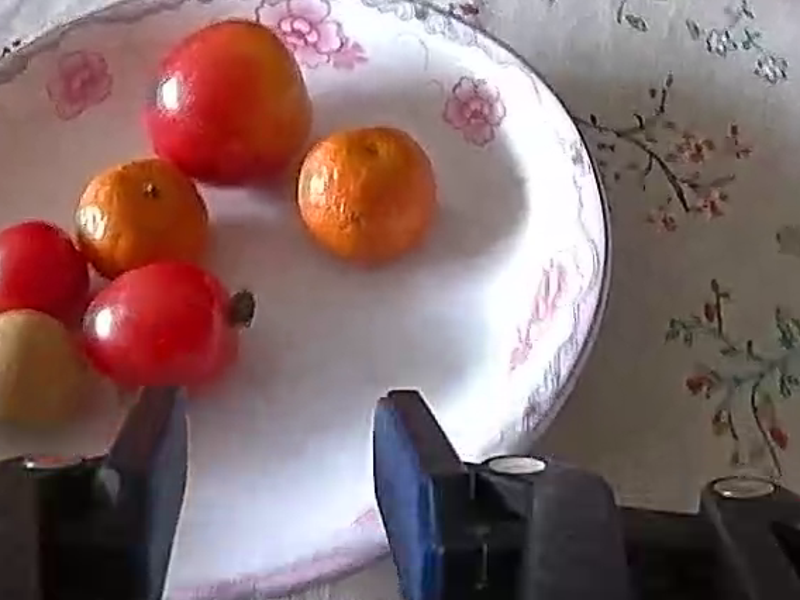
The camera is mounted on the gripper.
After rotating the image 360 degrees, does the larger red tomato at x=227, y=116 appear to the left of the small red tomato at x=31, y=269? No
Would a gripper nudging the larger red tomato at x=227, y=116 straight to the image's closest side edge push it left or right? Left
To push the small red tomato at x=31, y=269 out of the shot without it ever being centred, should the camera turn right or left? Right
